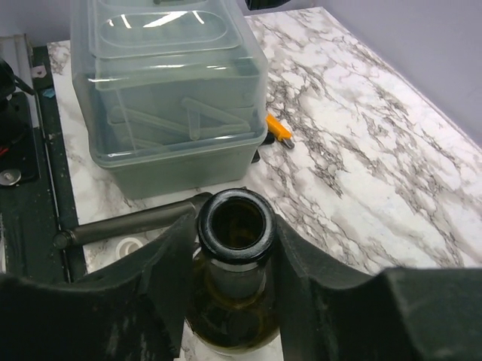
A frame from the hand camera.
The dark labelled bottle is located 0.05 m from the end effector's fingertips.
